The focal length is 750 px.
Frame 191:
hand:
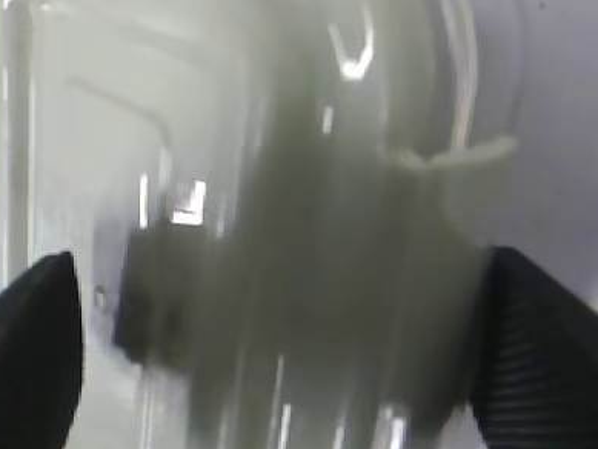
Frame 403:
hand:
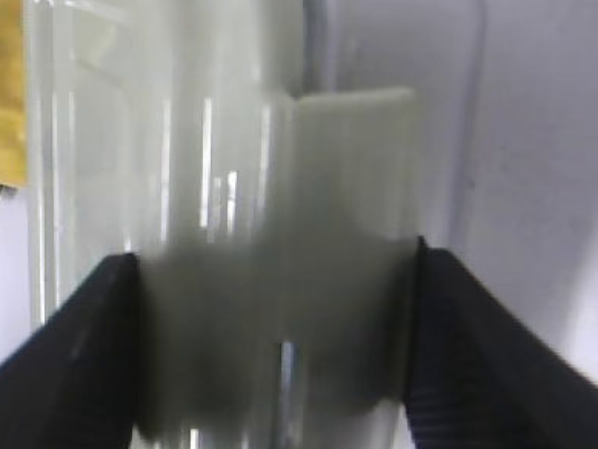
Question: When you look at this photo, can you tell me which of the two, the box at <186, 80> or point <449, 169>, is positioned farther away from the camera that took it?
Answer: point <449, 169>

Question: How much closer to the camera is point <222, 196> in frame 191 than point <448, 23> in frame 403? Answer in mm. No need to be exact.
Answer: 52 millimeters

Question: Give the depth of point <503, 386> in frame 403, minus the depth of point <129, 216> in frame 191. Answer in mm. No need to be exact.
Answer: -31 millimeters

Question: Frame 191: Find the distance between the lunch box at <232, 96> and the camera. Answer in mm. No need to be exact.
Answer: roughly 90 millimeters

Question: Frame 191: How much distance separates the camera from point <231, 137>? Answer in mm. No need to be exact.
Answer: roughly 92 millimeters

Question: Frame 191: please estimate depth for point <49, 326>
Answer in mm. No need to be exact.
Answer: roughly 105 millimeters

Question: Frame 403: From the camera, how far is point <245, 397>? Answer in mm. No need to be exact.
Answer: roughly 108 millimeters

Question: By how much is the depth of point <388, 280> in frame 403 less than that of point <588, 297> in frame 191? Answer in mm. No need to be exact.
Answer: 27 millimeters

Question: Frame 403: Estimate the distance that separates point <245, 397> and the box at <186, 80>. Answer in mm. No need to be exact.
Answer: roughly 45 millimeters

